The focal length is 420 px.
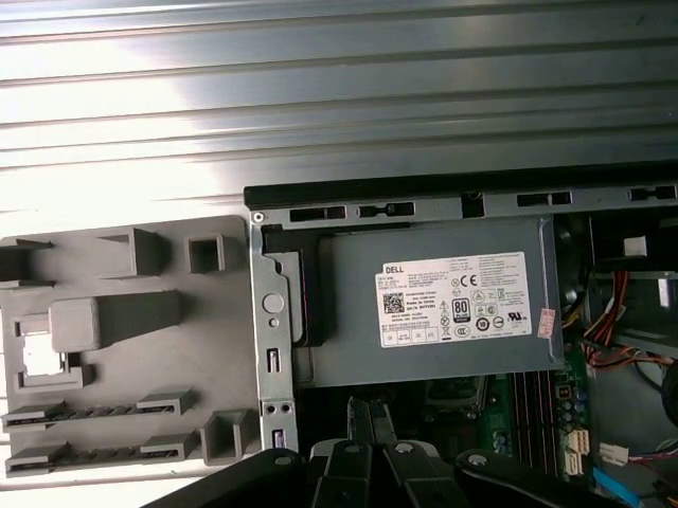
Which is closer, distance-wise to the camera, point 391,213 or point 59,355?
point 391,213

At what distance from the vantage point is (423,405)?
34.2 centimetres

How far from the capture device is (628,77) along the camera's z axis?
14.77 inches

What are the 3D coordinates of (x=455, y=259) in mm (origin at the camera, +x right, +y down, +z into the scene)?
(60, -1, 214)

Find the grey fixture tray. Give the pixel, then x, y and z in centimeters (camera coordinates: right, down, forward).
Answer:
[127, 423], at (-18.0, 14.0, 35.9)

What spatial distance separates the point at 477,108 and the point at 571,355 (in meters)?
0.229

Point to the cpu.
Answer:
(36, 356)

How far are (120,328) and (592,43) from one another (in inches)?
17.78

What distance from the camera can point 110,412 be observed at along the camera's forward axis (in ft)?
1.149

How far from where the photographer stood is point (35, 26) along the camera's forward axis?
0.379m

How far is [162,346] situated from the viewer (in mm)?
362

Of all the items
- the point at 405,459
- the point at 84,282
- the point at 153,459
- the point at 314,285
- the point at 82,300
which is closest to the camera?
the point at 405,459

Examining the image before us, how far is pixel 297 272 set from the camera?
0.200 metres

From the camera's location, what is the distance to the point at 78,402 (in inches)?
14.20

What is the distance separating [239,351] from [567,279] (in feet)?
0.948

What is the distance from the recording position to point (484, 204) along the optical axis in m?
0.205

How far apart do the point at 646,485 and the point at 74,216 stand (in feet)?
1.819

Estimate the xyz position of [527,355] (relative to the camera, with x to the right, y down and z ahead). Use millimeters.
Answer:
(97, 47, 213)

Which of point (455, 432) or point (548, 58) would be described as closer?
point (455, 432)
